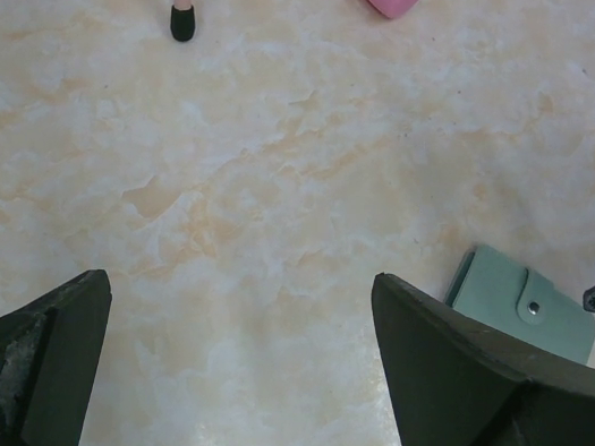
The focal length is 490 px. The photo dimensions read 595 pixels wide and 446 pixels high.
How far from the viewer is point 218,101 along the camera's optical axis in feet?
1.25

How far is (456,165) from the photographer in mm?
417

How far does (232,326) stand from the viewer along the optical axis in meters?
0.34

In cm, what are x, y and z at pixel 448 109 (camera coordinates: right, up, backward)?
(12.5, 9.6, -43.0)

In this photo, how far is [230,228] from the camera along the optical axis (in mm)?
358

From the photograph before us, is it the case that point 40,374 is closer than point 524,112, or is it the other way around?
point 40,374

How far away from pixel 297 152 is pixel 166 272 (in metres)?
0.14

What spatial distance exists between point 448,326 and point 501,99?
0.39m

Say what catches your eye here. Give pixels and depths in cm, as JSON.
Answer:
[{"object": "holder", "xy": [499, 296], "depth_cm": 37.9}]

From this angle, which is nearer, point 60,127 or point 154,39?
point 60,127

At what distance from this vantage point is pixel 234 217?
0.36 meters

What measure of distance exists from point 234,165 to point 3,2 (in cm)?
22.5

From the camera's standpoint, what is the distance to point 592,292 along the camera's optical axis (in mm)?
319

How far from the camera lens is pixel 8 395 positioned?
0.264 ft

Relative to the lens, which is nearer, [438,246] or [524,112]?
[438,246]

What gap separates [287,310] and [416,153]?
168 mm

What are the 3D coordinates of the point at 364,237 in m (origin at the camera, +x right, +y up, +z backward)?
(0.049, -0.011, -0.381)

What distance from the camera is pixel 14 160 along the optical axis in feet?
1.08
